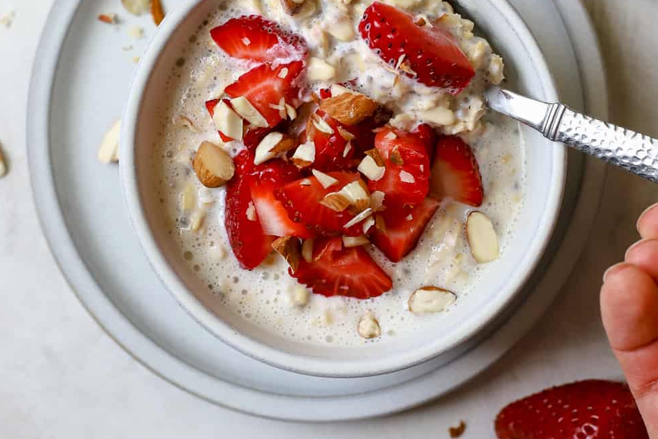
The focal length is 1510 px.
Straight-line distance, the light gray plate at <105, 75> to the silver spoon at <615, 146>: 17 cm.
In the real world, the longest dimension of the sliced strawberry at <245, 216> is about 4 cm.
